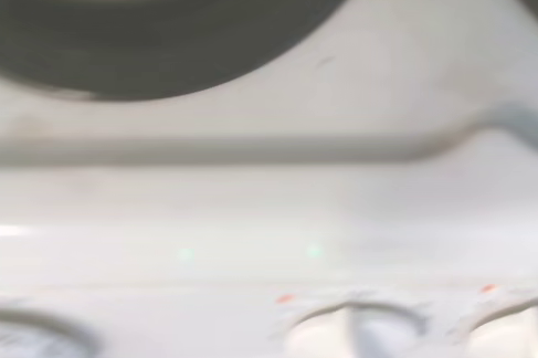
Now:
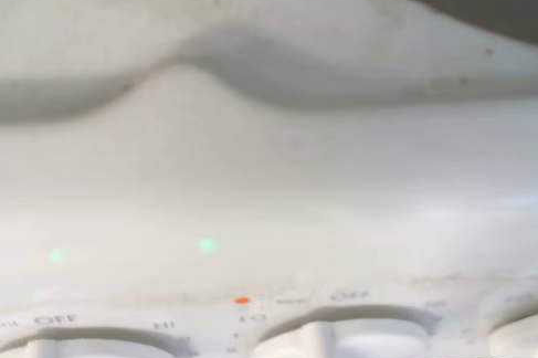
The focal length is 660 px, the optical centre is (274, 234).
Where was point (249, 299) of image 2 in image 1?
[492, 288]
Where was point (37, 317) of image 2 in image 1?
[349, 291]
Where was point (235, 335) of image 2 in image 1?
[463, 317]
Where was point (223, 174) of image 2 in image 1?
[515, 198]
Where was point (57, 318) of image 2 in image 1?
[359, 294]
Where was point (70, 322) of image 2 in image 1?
[365, 297]
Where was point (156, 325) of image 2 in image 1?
[419, 304]
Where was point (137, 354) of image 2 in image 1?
[403, 324]
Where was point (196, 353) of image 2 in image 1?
[428, 331]
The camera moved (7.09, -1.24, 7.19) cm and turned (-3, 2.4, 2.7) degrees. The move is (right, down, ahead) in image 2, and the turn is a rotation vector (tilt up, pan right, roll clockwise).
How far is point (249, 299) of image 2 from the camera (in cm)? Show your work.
Same point in image 1: (492, 288)
Lens distortion: small
Without the rotation = (492, 288) rotated by (3, -2.4, -2.7) degrees = (463, 243)
Parallax in x = 463 − 249 = 214 px
Pixels from centre = 463 − 274 = 189 px
Depth = (focal length × move right − pixels from centre × move ahead) ÷ parallax = (660 × 7.09 − 189 × 7.19) ÷ 214 = (4679.4 − 1358.91) ÷ 214 = 3320.49 ÷ 214 = 15.5 cm
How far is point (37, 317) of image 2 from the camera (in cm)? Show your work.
Same point in image 1: (349, 291)
Lens distortion: small
Without the rotation = (349, 291) rotated by (3, -2.4, -2.7) degrees = (323, 253)
Parallax in x = 323 − 37 = 286 px
Pixels from centre = 323 − 274 = 49 px
Depth = (focal length × move right − pixels from centre × move ahead) ÷ parallax = (660 × 7.09 − 49 × 7.19) ÷ 286 = (4679.4 − 352.31) ÷ 286 = 4327.09 ÷ 286 = 15.1 cm
